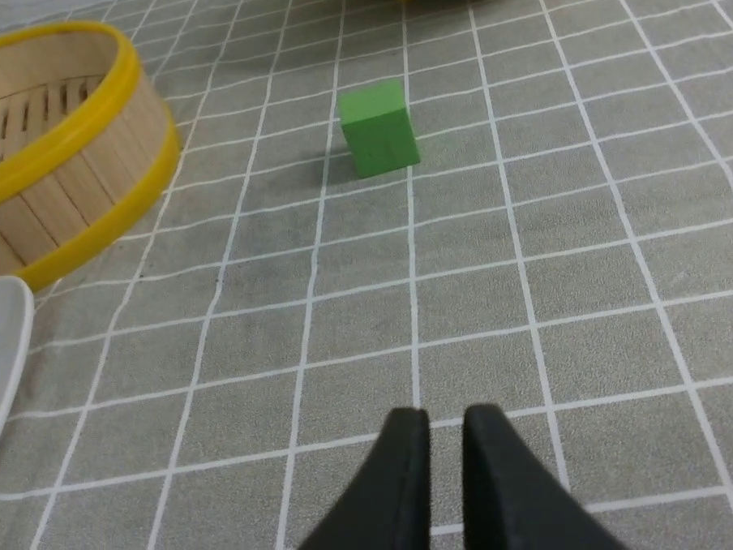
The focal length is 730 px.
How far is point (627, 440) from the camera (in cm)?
24.4
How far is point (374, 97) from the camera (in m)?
0.387
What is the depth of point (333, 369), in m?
0.297
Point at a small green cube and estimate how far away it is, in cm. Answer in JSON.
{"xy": [373, 109], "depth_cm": 37.8}
